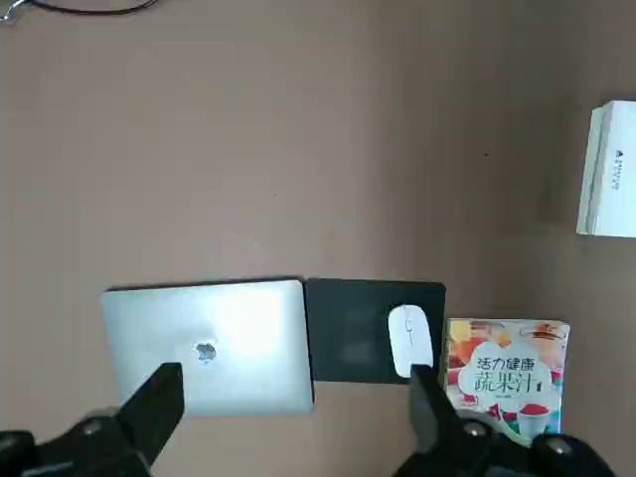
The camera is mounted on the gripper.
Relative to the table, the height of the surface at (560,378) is 1.6 centimeters.
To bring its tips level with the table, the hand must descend 40.8 centimeters.
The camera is 55.4 centimeters above the table.
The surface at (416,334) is 2.2 centimeters above the table.
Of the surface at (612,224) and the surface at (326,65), the surface at (612,224) is higher.
